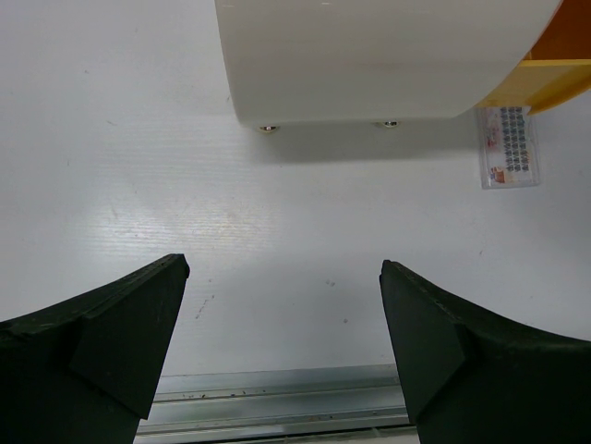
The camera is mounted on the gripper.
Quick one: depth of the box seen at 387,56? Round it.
19 centimetres
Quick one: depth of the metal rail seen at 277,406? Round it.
35 centimetres
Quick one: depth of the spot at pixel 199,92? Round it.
36 centimetres
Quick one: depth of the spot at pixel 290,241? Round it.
36 centimetres
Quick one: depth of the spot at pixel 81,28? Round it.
36 centimetres
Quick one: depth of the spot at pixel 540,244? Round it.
39 centimetres
